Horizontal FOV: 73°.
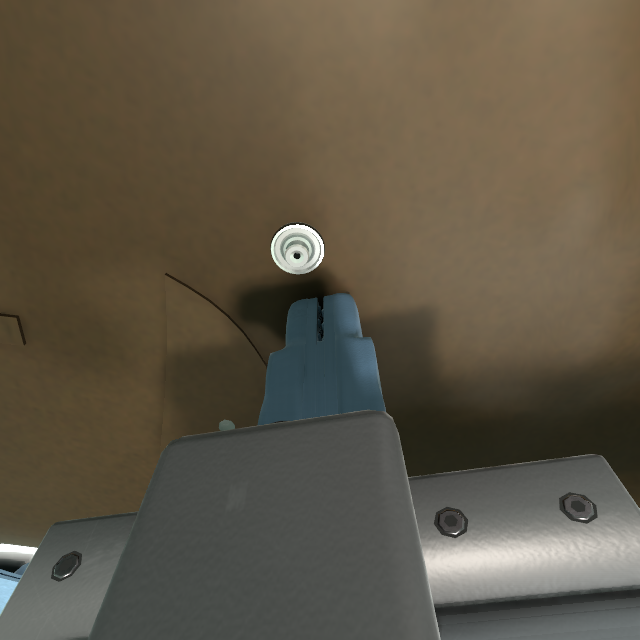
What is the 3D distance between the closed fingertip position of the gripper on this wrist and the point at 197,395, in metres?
0.061

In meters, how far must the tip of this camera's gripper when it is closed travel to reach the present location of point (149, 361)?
0.071

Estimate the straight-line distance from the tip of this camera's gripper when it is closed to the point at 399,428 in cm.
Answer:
6.1

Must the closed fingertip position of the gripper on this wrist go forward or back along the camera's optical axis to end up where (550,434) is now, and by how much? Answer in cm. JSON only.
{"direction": "forward", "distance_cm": 3.5}

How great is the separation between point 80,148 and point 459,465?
191 millimetres

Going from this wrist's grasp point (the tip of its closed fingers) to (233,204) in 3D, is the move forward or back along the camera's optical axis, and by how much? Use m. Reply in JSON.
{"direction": "back", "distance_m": 0.023}

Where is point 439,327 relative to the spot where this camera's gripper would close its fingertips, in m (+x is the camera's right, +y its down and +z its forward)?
(0.041, 0.000, 0.001)

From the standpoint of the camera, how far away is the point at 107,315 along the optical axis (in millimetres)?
157

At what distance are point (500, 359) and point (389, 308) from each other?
50 millimetres

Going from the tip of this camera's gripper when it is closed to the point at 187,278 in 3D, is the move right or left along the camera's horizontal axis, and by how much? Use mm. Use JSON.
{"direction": "left", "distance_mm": 48}

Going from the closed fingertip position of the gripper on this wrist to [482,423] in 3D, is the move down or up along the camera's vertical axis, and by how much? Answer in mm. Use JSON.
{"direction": "down", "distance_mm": 41}

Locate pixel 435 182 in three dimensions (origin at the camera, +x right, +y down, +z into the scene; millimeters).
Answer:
(35, -42, 132)

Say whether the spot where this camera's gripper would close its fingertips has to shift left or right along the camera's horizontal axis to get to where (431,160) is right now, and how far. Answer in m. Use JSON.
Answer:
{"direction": "right", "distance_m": 0.030}

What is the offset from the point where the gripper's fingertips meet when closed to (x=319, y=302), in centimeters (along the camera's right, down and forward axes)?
(-0.3, -0.9, -0.4)

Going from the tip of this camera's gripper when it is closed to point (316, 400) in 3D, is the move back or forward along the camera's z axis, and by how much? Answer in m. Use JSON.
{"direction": "back", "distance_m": 0.052}

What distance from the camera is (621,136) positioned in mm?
122

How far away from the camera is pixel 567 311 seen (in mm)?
156

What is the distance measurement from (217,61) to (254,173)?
0.098 feet

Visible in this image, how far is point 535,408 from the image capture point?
0.182 meters

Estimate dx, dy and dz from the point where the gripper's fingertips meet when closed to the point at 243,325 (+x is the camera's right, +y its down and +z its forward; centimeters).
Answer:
(-3.1, -0.1, 0.1)
